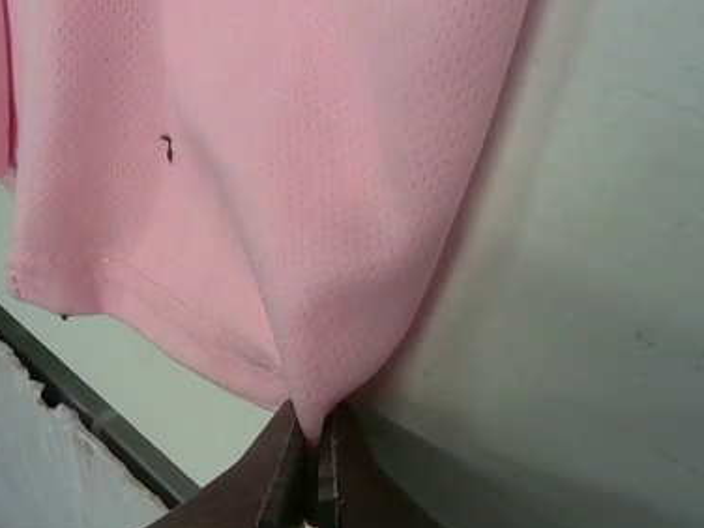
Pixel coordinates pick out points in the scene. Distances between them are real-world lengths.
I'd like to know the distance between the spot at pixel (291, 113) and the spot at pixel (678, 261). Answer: 64 millimeters
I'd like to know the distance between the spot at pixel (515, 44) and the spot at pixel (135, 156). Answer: 91 millimeters
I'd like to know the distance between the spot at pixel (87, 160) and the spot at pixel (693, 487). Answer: 133 millimeters
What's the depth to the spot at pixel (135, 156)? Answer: 160 millimeters
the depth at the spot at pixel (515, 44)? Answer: 101 millimeters
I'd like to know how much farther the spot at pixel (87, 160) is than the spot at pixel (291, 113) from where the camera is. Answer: 39 millimeters
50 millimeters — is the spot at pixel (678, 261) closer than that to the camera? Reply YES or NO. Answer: NO
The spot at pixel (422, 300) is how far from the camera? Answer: 125 millimeters
